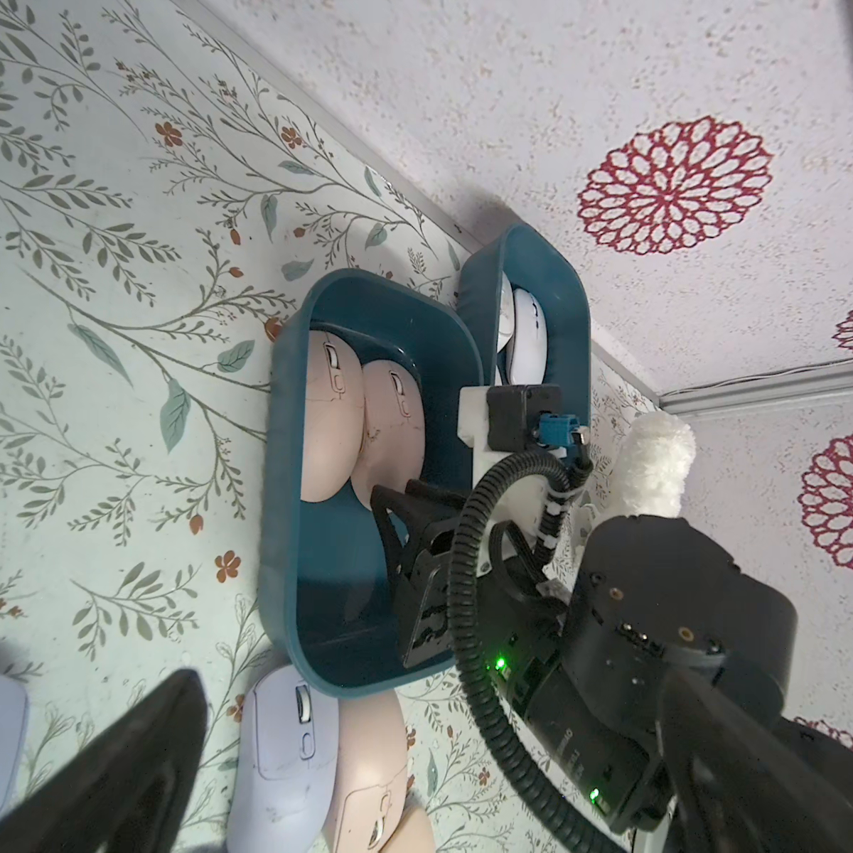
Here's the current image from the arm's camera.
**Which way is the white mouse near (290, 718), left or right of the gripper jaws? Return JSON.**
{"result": "left"}

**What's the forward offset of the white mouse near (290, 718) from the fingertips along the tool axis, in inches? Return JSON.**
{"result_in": 4.5}

